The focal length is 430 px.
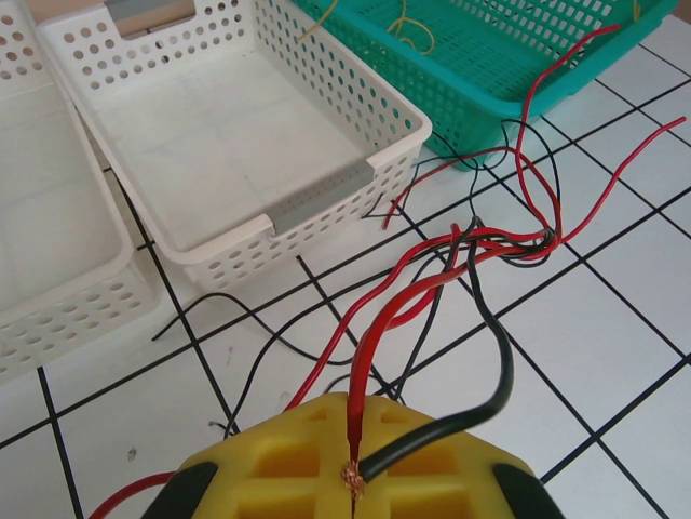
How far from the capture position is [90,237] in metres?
0.350

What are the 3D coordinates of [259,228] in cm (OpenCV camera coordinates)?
(-5.1, -2.0, 26.3)

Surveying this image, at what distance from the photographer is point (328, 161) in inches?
15.67

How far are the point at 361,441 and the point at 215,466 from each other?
0.93 inches

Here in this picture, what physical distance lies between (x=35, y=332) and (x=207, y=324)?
10.5cm

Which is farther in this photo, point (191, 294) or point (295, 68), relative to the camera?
point (295, 68)

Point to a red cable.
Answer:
(373, 334)

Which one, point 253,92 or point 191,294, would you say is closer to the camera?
point 191,294

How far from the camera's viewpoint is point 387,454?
0.214ft

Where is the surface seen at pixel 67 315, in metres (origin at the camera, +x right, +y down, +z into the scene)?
(-0.167, 0.032, 0.256)

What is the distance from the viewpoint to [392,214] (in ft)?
1.209

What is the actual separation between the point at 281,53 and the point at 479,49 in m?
0.230

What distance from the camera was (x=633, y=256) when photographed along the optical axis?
0.355 meters

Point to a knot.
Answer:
[533, 241]

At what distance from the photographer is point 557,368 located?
11.99 inches

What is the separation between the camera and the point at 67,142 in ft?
1.325

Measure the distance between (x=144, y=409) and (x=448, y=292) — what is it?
233mm

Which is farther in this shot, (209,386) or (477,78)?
(477,78)

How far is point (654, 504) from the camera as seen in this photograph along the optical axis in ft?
0.859

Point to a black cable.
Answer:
[491,324]
